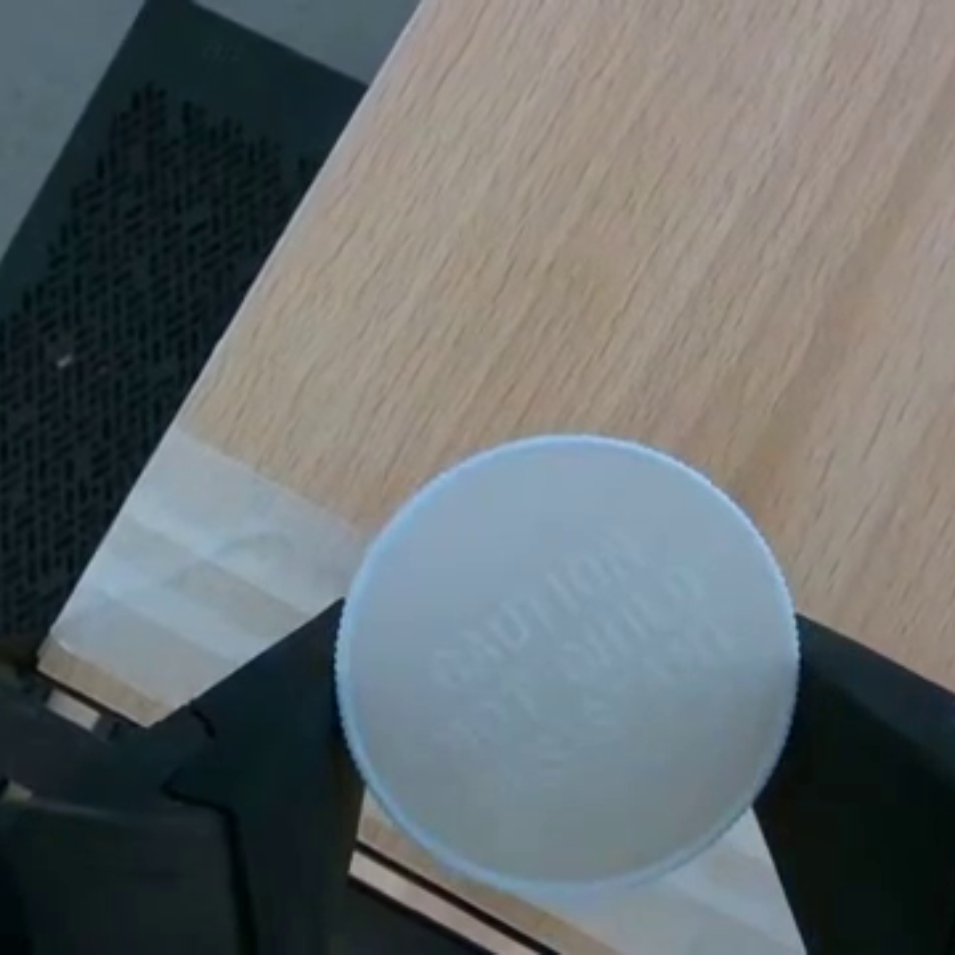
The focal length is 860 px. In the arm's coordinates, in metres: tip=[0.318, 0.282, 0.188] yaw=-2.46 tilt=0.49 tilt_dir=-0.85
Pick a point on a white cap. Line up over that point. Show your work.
White cap: pixel (566, 659)
Where the gripper would land: (544, 635)
Error right in the picture ≈ 0.000 m
Error up in the picture ≈ -0.001 m
Picture right, in the arm's axes = (cos(yaw), sin(yaw)) = (cos(-2.46), sin(-2.46)) = (-0.777, -0.630)
Picture up, in the arm's axes = (-sin(yaw), cos(yaw)) = (0.630, -0.777)
Move = error right × picture right + error up × picture up = 0.000 × (-0.777, -0.630) + (-0.001) × (0.630, -0.777) = (-0.001, 0.001) m
Target = tip + move = (0.318, 0.282) + (-0.001, 0.001) = (0.317, 0.283) m
Length of the move = √((-0.001)² + 0.001²) = 0.001 m
Already lined up (within 0.02 m)? 0.001 < 0.02, so yes
